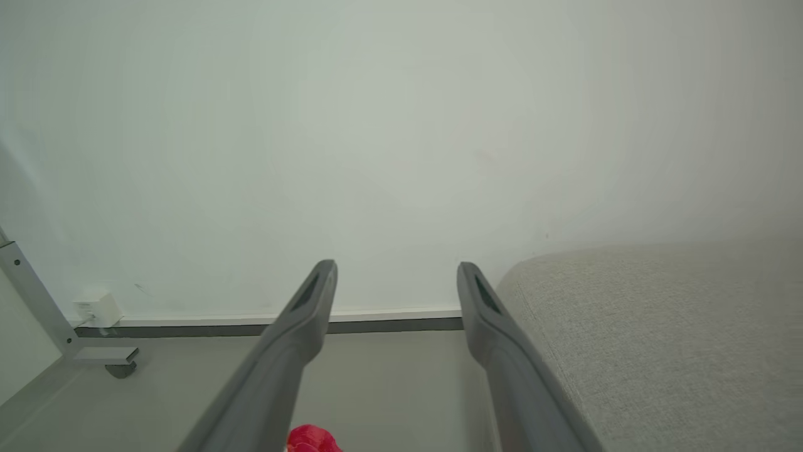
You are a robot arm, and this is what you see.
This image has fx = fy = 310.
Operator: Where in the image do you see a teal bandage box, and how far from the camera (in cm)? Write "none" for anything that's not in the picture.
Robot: none
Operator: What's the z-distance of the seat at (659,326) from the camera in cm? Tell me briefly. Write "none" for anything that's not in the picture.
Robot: Along the camera's viewing axis, the seat at (659,326) is 27.0 cm out.
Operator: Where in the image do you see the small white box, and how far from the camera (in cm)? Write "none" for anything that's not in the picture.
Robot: (96,308), 77.7 cm
